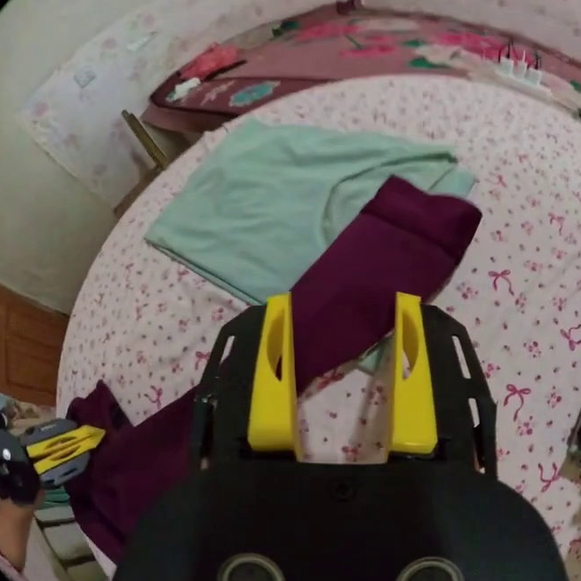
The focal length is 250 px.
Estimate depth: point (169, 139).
~119.2 cm
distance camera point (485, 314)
~16.3 cm
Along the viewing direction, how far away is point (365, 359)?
~18.3 cm
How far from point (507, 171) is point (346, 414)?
~32.8 cm
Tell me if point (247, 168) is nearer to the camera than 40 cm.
Yes
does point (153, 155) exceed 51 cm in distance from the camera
Yes
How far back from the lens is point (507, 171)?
~20.3 cm
